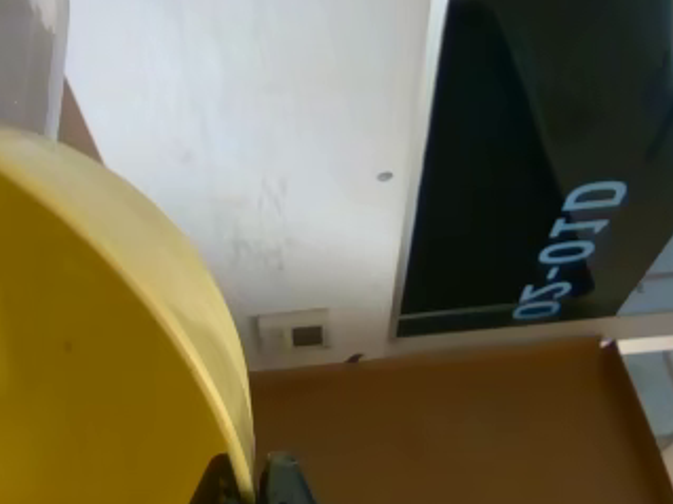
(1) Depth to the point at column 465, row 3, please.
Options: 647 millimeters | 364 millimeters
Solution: 647 millimeters
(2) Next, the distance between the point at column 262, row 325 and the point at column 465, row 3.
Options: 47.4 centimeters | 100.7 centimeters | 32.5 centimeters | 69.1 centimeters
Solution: 69.1 centimeters
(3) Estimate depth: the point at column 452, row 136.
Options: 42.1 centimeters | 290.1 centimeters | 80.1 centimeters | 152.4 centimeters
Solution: 80.1 centimeters
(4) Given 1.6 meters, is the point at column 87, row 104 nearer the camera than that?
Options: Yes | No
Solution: Yes
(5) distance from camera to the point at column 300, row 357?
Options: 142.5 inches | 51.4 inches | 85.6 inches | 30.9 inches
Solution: 51.4 inches
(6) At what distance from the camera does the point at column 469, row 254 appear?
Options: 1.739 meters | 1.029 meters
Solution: 1.029 meters
